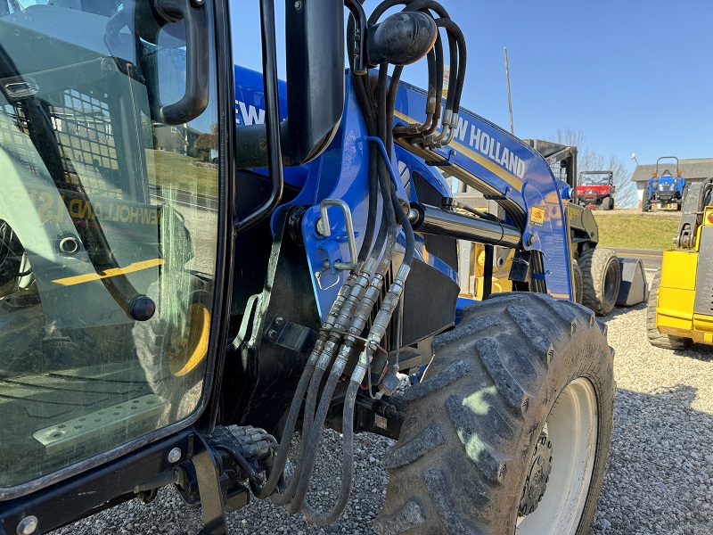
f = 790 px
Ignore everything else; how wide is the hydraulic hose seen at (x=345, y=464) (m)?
0.02 m

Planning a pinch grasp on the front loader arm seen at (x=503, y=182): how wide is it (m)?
0.26 m

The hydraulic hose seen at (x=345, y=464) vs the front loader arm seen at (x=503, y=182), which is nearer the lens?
the hydraulic hose

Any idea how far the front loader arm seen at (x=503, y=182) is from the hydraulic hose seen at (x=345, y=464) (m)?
1.56 m

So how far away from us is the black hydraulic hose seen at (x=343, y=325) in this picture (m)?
1.98 m

